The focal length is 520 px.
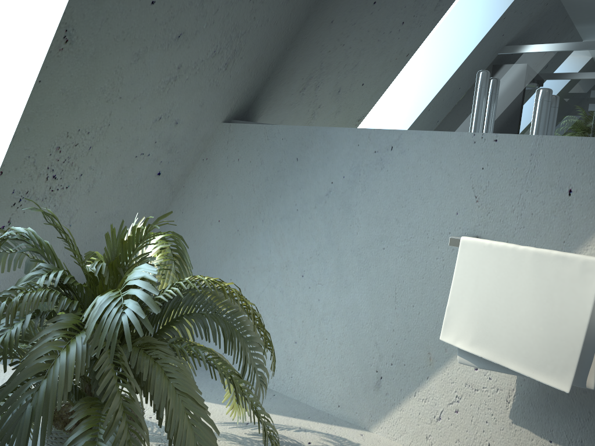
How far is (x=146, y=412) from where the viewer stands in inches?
82.0

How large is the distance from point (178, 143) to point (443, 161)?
1.26 metres

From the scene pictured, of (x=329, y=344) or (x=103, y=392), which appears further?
(x=329, y=344)

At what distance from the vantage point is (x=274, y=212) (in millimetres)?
2380

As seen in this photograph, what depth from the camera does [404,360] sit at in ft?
6.61

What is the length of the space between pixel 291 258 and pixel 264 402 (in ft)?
2.12

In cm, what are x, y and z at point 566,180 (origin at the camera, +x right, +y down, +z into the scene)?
(87, -14, 166)

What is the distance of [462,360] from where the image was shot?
5.61 ft

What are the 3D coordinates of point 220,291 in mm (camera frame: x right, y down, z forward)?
(-224, 201, 1502)

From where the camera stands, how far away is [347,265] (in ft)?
7.08

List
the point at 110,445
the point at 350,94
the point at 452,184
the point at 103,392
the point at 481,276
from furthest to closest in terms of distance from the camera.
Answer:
1. the point at 350,94
2. the point at 452,184
3. the point at 481,276
4. the point at 103,392
5. the point at 110,445

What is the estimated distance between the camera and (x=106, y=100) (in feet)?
6.68

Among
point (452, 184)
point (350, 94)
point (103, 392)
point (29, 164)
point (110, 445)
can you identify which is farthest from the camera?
point (350, 94)

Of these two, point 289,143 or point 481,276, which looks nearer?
point 481,276

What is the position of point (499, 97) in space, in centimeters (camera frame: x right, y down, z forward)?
(74, -46, 189)

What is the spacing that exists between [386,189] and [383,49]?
0.61 meters

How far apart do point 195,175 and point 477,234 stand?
1.48 metres

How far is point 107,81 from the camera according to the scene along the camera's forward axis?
6.49 feet

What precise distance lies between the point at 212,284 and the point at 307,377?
1.02m

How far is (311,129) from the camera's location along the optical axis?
2246 mm

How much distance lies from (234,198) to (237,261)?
31 centimetres

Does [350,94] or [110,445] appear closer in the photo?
[110,445]

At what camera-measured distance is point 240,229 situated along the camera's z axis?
98.7 inches
